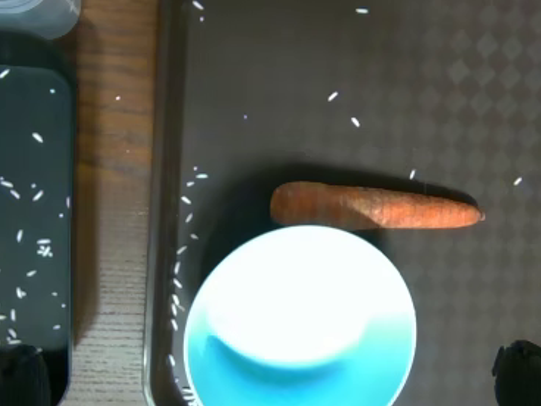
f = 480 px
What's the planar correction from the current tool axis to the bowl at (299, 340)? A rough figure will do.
You'd move 0.02 meters right and 0.13 meters down.

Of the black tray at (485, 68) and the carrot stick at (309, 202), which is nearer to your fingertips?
Nearer: the carrot stick

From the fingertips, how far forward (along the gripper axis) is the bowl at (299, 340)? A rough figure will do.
That'd be 0.15 meters.

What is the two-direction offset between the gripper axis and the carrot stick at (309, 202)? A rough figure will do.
You'd move 0.02 meters right and 0.05 meters down.

